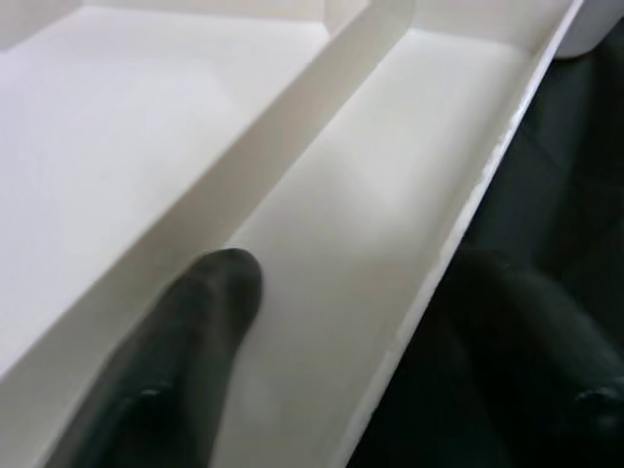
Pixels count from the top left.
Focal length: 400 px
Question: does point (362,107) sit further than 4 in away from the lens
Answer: yes

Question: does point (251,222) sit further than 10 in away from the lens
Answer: no

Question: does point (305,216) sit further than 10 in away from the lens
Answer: no

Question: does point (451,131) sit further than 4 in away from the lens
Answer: yes

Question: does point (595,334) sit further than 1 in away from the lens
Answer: yes

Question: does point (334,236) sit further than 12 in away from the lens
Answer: no

